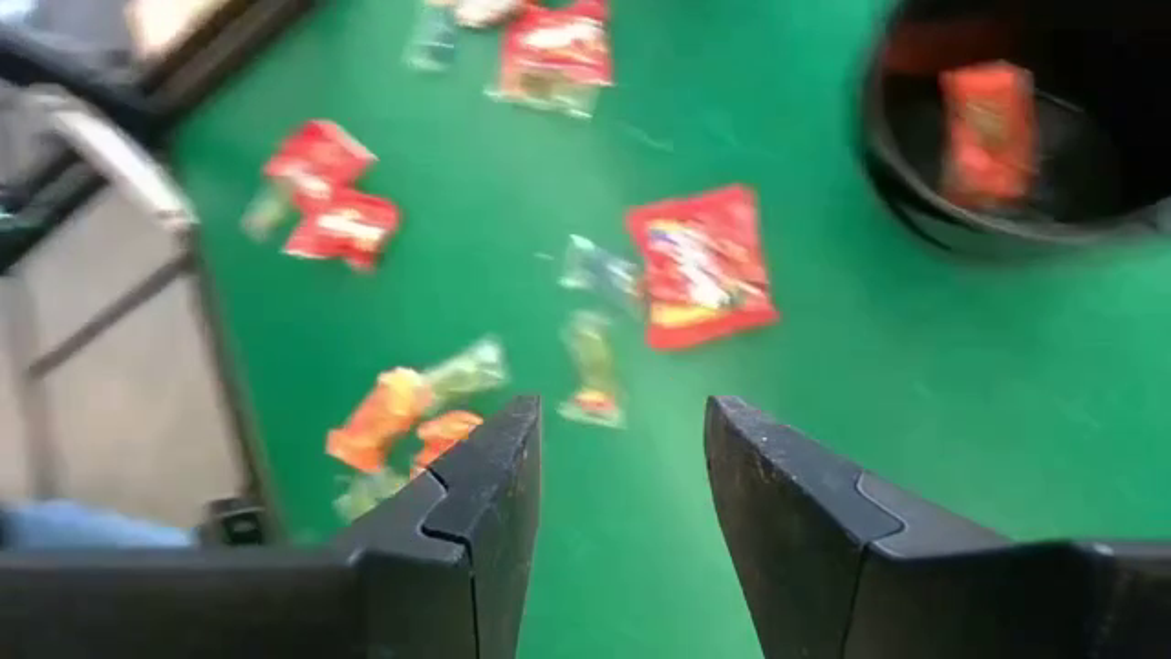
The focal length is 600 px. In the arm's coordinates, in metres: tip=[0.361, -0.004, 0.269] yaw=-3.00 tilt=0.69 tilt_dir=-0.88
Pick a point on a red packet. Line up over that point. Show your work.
Red packet: pixel (709, 290)
Going straight down, the gripper lands at: (781, 445)
Error right in the image ~ -0.034 m
Error up in the image ~ 0.093 m
Image right, in the arm's axes = (cos(yaw), sin(yaw)) = (cos(-3.00), sin(-3.00)) = (-0.990, -0.141)
Image up, in the arm's axes = (-sin(yaw), cos(yaw)) = (0.141, -0.990)
Move = error right * image right + error up * image up = -0.034 * (-0.990, -0.141) + 0.093 * (0.141, -0.990) = (0.047, -0.087) m
Goal = tip + move = (0.361, -0.004) + (0.047, -0.087) = (0.408, -0.091) m
Distance to move = sqrt(0.047**2 + (-0.087)**2) = 0.099 m
Already lined up (within 0.02 m)? 0.099 >= 0.02, so no
